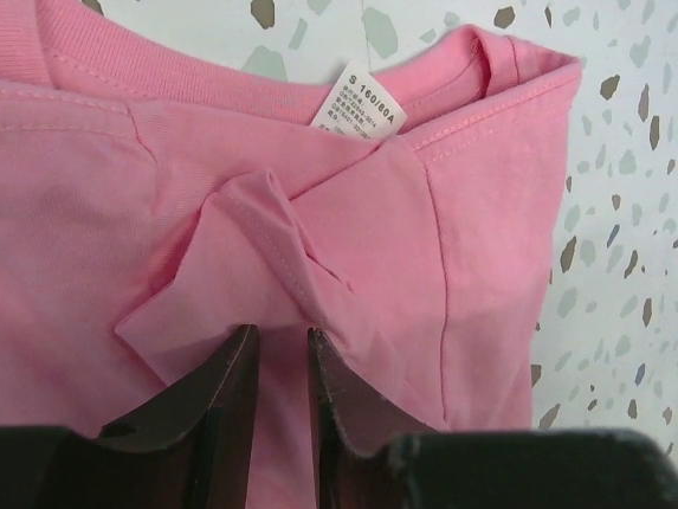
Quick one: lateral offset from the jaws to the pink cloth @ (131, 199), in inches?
left 1.4

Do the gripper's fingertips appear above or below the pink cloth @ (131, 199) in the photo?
below

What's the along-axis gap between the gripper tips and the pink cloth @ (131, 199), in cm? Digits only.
0.6

